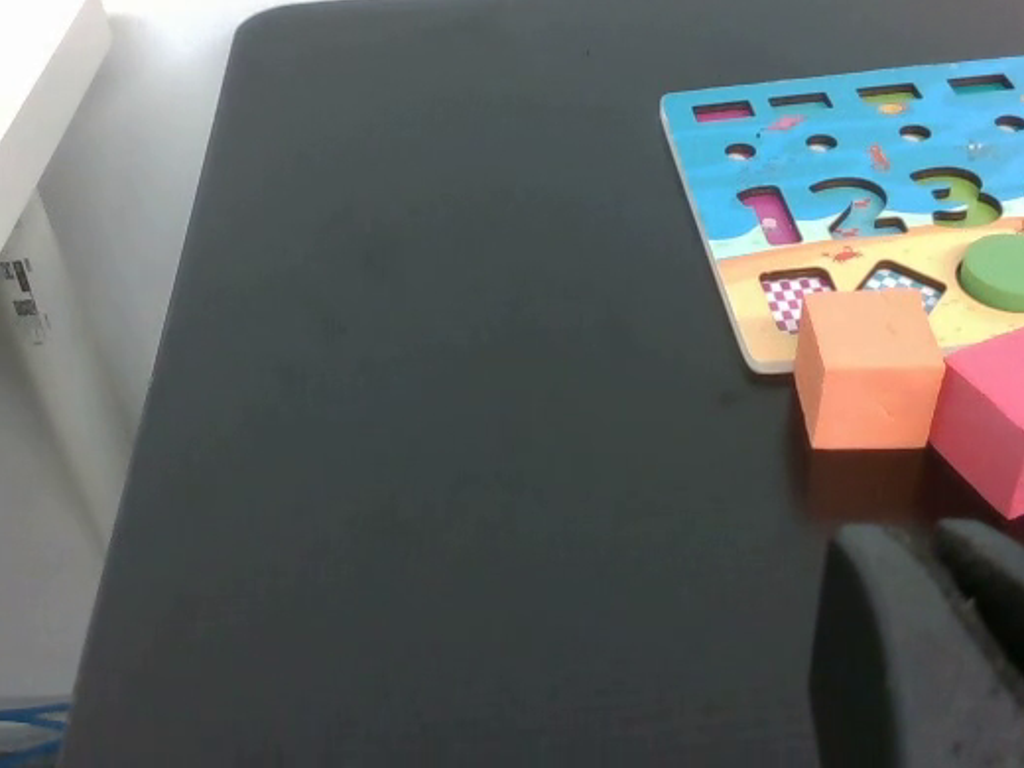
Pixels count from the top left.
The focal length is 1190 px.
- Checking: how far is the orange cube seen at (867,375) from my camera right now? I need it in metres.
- Estimated at 0.352 m.
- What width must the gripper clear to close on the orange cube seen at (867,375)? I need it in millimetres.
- About 45 mm, judging by the image.
